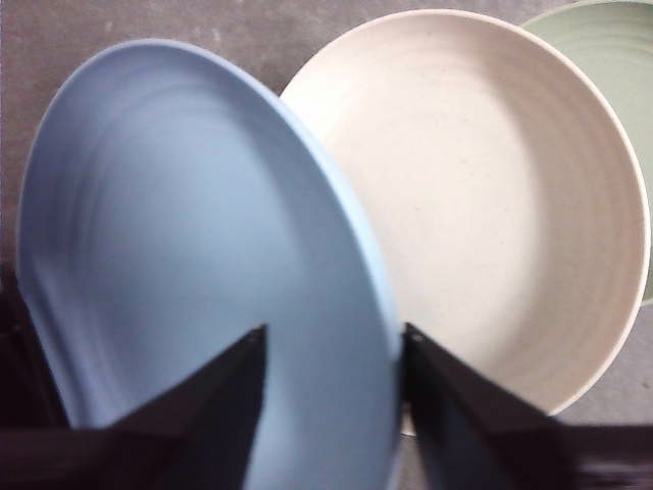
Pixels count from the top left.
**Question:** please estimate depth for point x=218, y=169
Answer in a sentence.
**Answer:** Its depth is about 167 mm.

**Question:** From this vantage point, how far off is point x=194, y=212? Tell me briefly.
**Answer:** Somewhere near 176 mm.

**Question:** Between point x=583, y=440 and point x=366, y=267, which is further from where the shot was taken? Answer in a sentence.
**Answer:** The more distant is point x=366, y=267.

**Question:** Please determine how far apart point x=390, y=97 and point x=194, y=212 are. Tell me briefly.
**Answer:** Around 120 mm.

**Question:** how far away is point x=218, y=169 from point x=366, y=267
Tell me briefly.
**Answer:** Close to 70 mm.

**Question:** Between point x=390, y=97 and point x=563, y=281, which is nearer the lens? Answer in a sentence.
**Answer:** Point x=563, y=281 is the nearer one.

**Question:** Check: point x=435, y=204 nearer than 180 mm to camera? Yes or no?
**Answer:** No

